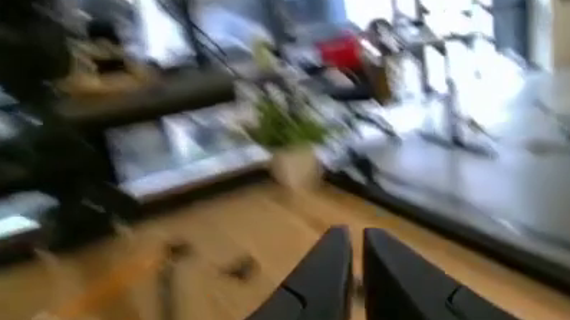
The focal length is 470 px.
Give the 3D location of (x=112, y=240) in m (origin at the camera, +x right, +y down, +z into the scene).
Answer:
(-0.250, 0.117, 0.696)

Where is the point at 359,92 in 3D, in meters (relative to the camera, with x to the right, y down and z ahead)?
(0.588, -0.527, 3.631)

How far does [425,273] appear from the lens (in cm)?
7.8

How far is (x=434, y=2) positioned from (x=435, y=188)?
2.72m

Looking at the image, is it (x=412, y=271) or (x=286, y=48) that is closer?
(x=412, y=271)

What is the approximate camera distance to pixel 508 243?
1.538 feet

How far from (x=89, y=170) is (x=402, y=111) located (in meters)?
3.83

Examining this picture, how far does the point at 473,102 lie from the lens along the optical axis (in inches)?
181.47

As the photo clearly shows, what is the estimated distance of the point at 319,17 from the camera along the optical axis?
4.29 m

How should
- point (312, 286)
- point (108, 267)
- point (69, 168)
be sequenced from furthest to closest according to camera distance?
point (69, 168) > point (108, 267) > point (312, 286)

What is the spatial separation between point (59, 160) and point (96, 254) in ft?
0.46

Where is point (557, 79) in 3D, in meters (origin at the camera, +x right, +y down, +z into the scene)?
(2.862, -0.845, 4.705)

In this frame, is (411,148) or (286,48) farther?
(286,48)

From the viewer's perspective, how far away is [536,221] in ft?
7.45

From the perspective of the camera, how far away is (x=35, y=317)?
524mm

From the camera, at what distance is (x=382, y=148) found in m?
3.84

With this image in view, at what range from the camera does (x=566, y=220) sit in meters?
2.23

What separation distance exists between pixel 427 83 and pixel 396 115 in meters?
0.44

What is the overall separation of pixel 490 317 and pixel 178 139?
152.7 cm

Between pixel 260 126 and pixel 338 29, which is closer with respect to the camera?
pixel 260 126

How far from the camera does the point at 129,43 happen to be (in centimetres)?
54.7

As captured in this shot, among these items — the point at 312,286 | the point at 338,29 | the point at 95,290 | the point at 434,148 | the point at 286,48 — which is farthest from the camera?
the point at 338,29

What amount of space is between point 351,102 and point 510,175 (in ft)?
4.32
